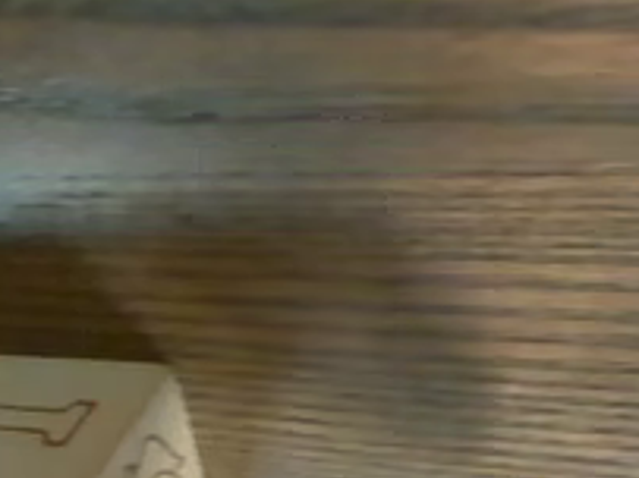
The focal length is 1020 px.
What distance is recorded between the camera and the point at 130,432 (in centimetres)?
10.8

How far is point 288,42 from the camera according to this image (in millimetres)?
95

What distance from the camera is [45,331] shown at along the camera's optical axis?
121 mm

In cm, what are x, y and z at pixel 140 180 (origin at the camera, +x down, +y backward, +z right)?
(-0.6, -10.7, -1.8)

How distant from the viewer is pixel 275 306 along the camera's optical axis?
10.9 centimetres

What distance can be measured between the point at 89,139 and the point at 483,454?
53 millimetres

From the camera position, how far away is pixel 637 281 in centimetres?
9.5

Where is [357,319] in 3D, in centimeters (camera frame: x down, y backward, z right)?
(0.8, -10.6, 0.4)

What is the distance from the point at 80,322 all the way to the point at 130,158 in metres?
0.02

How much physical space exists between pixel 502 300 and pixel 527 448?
1.8cm

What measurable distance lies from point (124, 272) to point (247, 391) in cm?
1.9

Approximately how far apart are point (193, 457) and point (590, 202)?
0.06 metres

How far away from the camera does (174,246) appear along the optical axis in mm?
109

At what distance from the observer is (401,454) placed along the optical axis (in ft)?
0.37

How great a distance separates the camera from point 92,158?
0.11 meters

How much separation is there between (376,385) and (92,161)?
3.8 centimetres

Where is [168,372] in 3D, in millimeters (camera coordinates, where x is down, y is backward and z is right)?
(15, -117, -17)

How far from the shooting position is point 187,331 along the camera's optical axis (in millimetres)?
114
